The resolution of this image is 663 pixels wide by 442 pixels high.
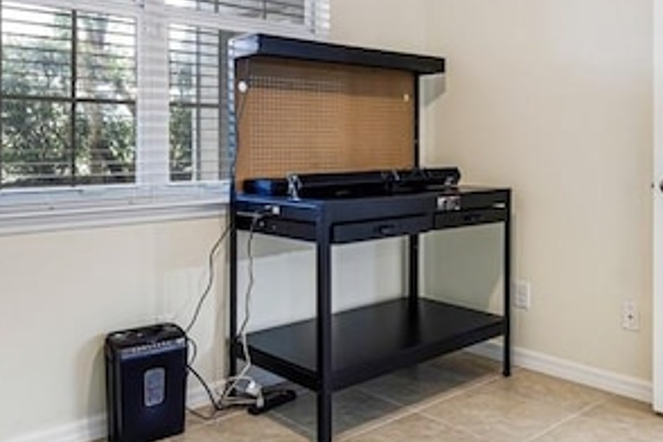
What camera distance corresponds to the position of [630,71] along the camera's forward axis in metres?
2.86

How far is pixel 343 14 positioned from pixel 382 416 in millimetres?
1931

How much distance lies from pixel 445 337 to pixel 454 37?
64.9 inches

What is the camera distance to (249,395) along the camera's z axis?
2.84 m

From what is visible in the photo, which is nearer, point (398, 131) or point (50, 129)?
point (50, 129)

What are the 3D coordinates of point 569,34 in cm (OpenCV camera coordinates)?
(111, -87, 306)

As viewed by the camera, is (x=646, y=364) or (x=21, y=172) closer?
(x=21, y=172)

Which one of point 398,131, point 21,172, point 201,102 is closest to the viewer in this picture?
point 21,172

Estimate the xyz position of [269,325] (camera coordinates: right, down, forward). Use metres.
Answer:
(-0.29, 0.48, 3.02)

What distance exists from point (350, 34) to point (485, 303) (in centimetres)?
156

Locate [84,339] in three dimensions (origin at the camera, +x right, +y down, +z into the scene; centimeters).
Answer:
(-94, 44, 245)

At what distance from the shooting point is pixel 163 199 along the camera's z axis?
8.69 ft

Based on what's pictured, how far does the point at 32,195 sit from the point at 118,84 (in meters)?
0.54

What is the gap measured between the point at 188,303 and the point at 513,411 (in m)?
1.44

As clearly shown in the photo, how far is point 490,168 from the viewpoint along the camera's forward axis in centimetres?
342

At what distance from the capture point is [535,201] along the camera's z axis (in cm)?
325

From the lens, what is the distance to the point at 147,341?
2434mm

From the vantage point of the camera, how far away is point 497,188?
331cm

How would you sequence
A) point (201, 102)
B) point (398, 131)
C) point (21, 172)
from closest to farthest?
point (21, 172), point (201, 102), point (398, 131)

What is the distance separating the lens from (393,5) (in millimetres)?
3508

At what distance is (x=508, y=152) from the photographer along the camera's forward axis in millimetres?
3335

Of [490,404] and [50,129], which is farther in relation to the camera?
[490,404]

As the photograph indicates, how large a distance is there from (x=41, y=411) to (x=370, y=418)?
1.27 m
